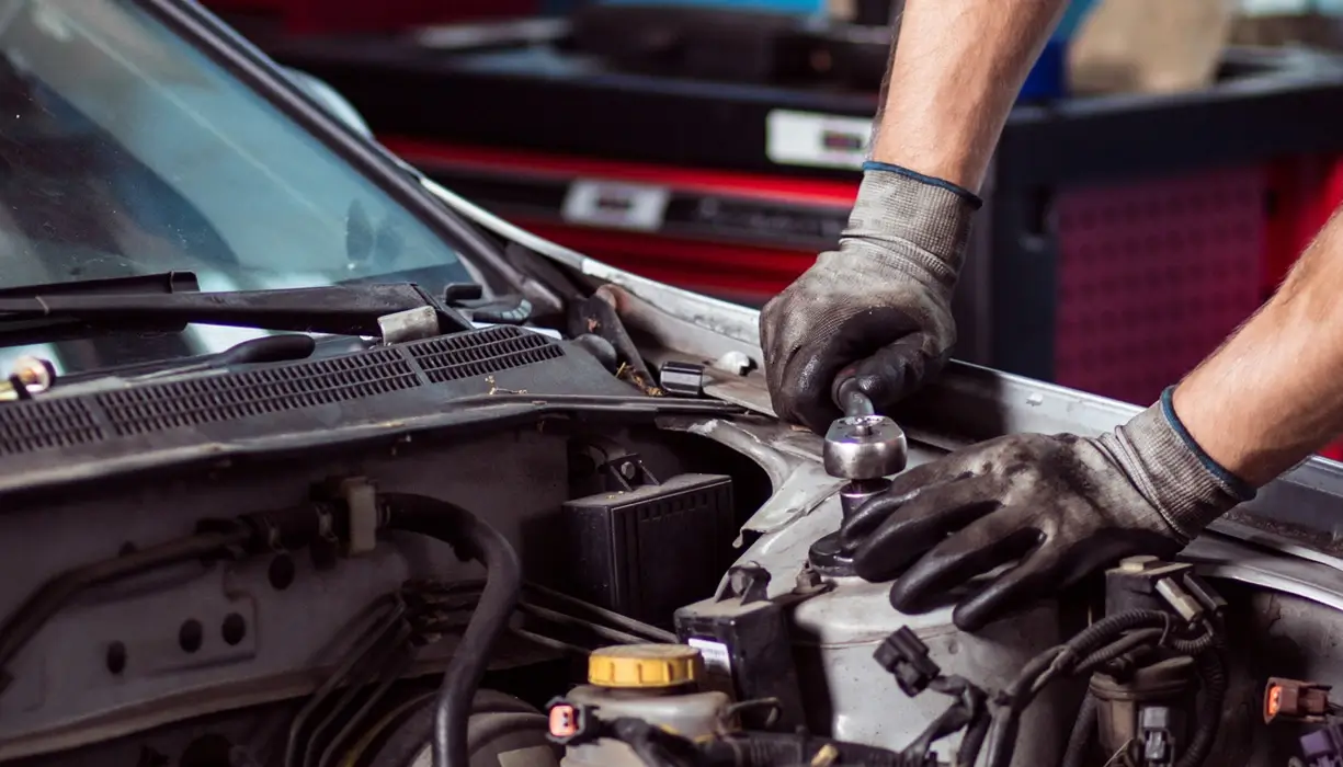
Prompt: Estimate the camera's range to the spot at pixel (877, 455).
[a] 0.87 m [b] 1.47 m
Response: [b] 1.47 m

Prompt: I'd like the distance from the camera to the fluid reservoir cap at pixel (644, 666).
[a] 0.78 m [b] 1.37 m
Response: [b] 1.37 m

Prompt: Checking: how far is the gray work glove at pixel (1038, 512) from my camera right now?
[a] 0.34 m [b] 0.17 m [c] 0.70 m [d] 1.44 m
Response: [d] 1.44 m

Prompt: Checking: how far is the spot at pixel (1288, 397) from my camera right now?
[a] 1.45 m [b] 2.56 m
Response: [a] 1.45 m

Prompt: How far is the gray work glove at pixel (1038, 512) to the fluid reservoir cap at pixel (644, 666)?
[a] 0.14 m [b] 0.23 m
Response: [b] 0.23 m

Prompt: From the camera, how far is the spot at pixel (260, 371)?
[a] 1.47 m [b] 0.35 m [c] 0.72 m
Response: [a] 1.47 m

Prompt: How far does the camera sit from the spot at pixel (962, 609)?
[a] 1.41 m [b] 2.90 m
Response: [a] 1.41 m

